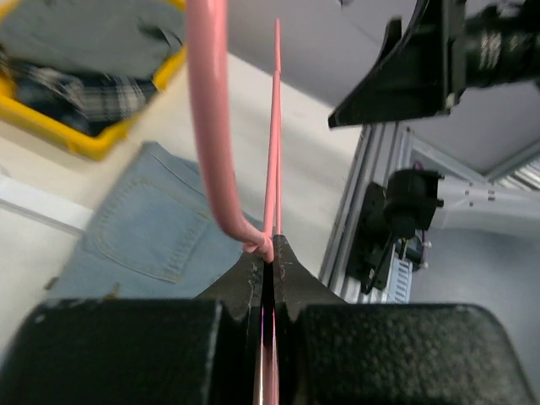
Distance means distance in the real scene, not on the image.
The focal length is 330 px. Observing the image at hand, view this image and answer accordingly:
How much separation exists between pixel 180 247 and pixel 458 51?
35.5 centimetres

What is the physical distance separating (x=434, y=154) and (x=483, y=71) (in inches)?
19.91

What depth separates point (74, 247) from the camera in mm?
411

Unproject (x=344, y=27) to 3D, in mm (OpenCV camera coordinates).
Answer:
(138, -340, 627)

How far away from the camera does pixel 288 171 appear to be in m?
0.583

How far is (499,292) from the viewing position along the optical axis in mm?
611

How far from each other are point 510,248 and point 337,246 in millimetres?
412

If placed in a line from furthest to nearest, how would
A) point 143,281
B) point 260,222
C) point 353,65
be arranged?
point 353,65
point 260,222
point 143,281

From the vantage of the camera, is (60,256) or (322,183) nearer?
(60,256)

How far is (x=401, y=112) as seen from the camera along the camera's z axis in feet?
0.884

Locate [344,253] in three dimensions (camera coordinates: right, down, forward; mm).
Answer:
(117, 79, 539)

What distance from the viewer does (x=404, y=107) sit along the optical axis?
0.268 meters

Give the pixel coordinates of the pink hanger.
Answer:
(207, 126)

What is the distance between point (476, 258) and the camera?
0.631m

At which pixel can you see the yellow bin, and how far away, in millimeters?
(84,143), 423 millimeters

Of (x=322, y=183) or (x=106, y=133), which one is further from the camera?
(x=322, y=183)

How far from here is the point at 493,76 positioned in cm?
27.0

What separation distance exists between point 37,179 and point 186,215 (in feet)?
0.667

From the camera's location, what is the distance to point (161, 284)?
1.253ft
